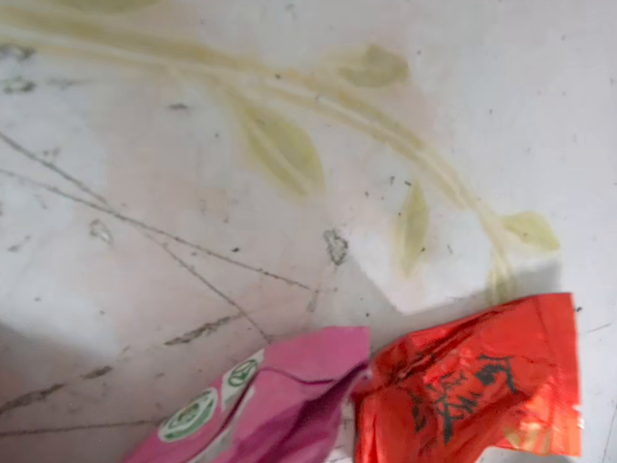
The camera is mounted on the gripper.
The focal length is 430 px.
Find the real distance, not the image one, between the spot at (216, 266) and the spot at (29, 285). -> ~3.6cm.
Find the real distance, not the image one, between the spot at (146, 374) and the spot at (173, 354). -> ~0.8cm.
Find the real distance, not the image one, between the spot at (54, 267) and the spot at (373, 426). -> ~8.3cm.
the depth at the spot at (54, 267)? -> ~10.9cm.
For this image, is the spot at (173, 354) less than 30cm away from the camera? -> Yes.
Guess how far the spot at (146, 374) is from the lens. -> ~11.8cm.
